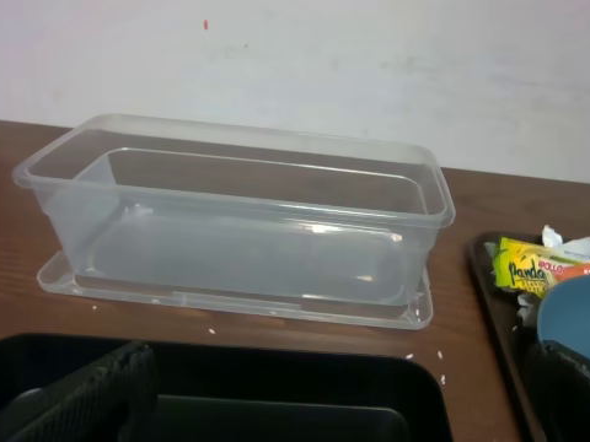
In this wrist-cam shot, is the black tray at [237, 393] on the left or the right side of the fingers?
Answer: Left.
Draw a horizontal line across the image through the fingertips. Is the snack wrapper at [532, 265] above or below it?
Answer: Above.
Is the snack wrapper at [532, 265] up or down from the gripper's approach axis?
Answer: Down.
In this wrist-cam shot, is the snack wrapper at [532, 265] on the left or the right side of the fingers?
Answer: Right.
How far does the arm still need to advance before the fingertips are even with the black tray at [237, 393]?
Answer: 11.0 cm.
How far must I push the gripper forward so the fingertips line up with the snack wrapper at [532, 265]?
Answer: 22.5 cm.
